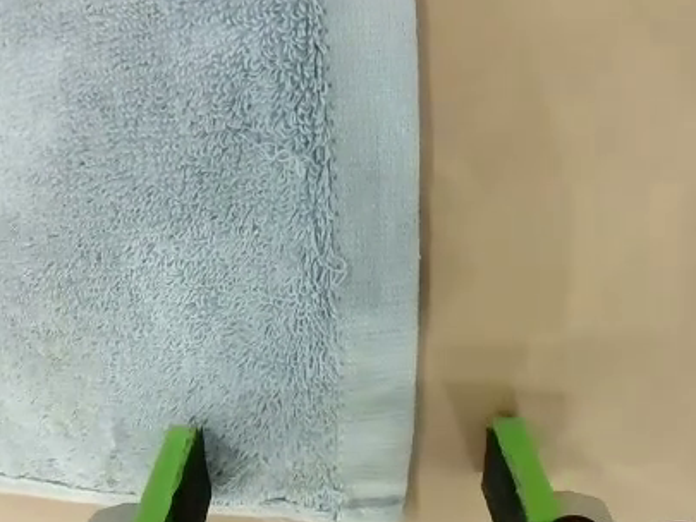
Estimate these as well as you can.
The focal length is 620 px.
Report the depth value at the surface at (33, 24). 123mm
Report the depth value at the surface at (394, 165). 128mm
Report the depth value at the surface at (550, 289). 134mm
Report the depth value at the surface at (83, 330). 147mm
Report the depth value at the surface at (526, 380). 142mm
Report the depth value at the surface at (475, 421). 147mm
